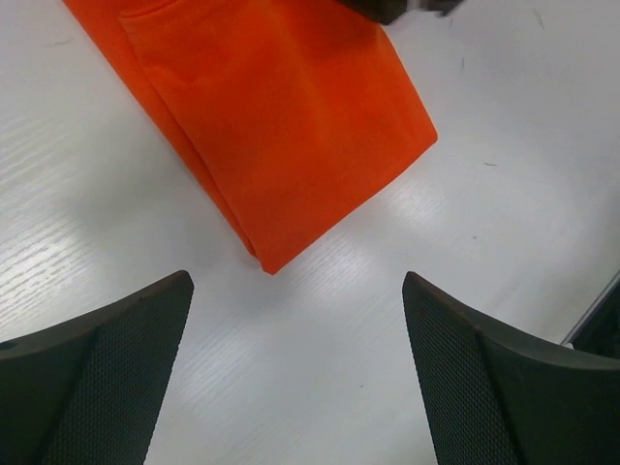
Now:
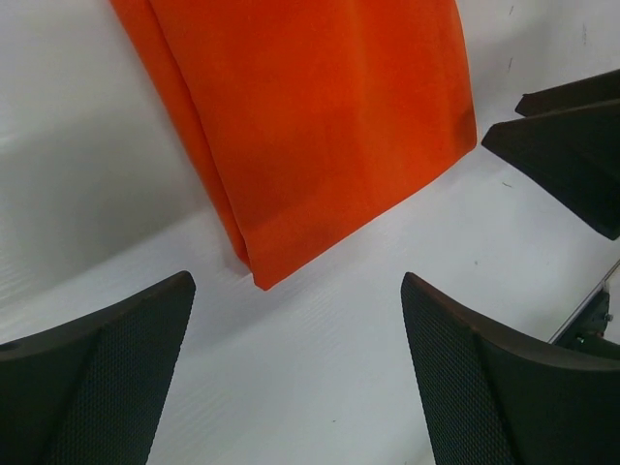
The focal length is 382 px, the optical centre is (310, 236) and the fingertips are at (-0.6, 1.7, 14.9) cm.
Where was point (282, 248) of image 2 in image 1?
[279, 240]
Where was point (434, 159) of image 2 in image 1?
[397, 156]
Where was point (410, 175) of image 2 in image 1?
[377, 173]
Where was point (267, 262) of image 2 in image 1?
[271, 251]
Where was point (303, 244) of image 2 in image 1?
[296, 235]
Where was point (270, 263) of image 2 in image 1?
[273, 251]
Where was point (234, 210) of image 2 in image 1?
[237, 216]
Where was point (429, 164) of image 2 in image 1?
[394, 160]
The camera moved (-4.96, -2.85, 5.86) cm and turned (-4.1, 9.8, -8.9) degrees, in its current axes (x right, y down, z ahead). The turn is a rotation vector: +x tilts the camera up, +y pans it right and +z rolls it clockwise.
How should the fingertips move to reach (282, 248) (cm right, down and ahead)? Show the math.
Match in image 1: (279, 240)
Lens distortion: small
Corrected for the turn = (279, 240) rotated by (4.1, -9.8, 8.9) degrees = (214, 202)
Disparity in x = 214 - 282 = -68 px
Pixels from centre = 214 - 310 = -96 px
Depth = (focal length * move right - pixels from centre * move ahead) / disparity = (382 * (-4.96) - (-96) * 5.86) / (-68) = (-1894.72 - (-562.56)) / (-68) = -1332.16 / (-68) = 19.6 cm
Right of the camera = (x - centre x) * depth / focal length = (282 - 310) * 19.6 / 382 = -1.4 cm
Down from the camera = (y - centre y) * depth / focal length = (248 - 236) * 19.6 / 382 = 0.6 cm
Offset = (right, down, depth) - fingertips = (-1.4, 0.6, 19.6) - (-0.6, 1.7, 14.9) = (-0.8, -1.1, 4.7) cm
If I closed now, would that point be between the fingertips? no
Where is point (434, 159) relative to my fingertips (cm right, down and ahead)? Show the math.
Match in image 1: (397, 156)
Lens distortion: small
Corrected for the turn = (397, 156) rotated by (4.1, -9.8, 8.9) degrees = (345, 139)
Disparity in x = 345 - 434 = -89 px
Pixels from centre = 345 - 310 = 35 px
Depth = (focal length * move right - pixels from centre * move ahead) / disparity = (382 * (-4.96) - 35 * 5.86) / (-89) = (-1894.72 - 205.1) / (-89) = -2099.82 / (-89) = 23.6 cm
Right of the camera = (x - centre x) * depth / focal length = (434 - 310) * 23.6 / 382 = 7.7 cm
Down from the camera = (y - centre y) * depth / focal length = (159 - 236) * 23.6 / 382 = -4.8 cm
Offset = (right, down, depth) - fingertips = (7.7, -4.8, 23.6) - (-0.6, 1.7, 14.9) = (8.3, -6.5, 8.7) cm
If I closed now, would that point be between the fingertips? no
